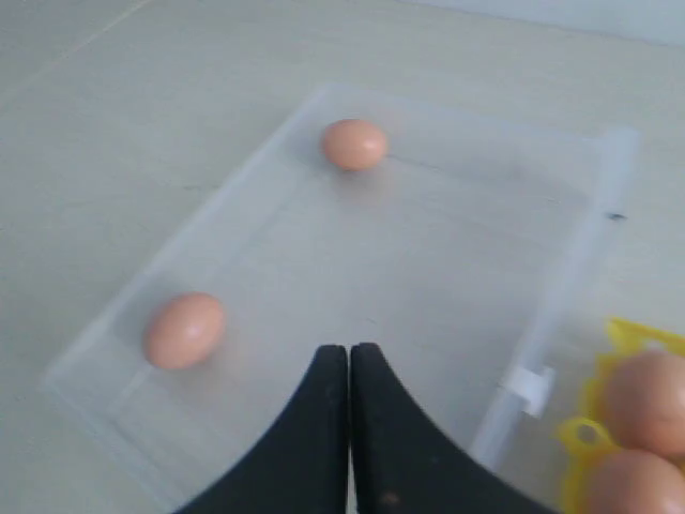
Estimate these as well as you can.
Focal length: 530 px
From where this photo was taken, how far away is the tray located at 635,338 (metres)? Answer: 0.297
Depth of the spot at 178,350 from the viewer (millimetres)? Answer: 336
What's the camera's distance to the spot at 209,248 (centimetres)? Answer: 43.4
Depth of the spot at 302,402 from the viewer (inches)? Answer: 3.5
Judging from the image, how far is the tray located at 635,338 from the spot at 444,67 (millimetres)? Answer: 322
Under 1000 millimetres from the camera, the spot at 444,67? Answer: yes
